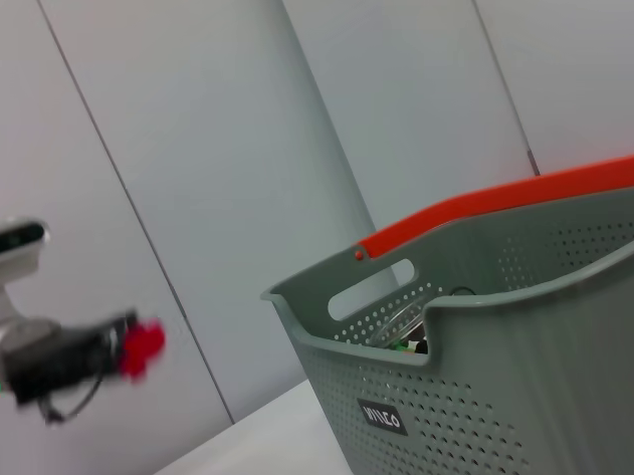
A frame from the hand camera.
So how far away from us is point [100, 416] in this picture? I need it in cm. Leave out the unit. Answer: 80.8
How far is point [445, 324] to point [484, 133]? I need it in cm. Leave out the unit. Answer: 37.3
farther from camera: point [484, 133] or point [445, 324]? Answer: point [484, 133]
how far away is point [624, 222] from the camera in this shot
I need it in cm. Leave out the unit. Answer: 49.7
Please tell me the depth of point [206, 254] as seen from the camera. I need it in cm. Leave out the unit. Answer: 88.4
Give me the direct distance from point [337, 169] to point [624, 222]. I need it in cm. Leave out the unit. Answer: 54.1
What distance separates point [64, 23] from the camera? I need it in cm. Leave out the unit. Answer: 81.9
